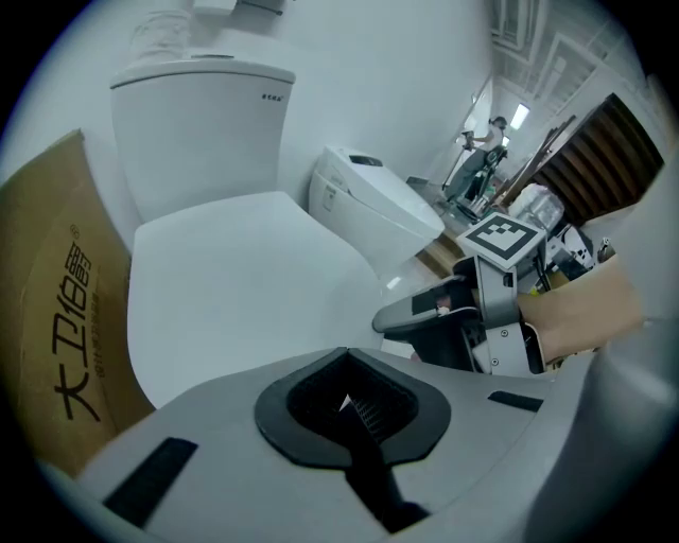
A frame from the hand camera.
How far off is the surface at (240,217) from whoever took this picture in centimeters? 27.8 centimeters
What's the z-distance of the surface at (333,125) from the camera in centimeters? 61.4 centimeters
i need the depth for the surface at (407,278)
Measure in centimeters. 105.8 centimeters
Is the surface at (263,128) at less than 50 centimeters from the camera? (yes/no) Yes
